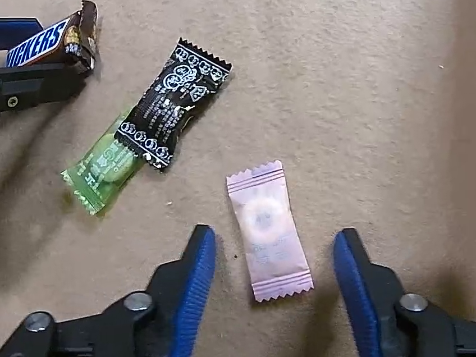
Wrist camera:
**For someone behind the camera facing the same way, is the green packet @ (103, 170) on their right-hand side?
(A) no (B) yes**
A

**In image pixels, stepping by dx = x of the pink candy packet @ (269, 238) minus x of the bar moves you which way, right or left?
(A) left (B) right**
B

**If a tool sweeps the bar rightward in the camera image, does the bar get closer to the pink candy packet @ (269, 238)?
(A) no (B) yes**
B

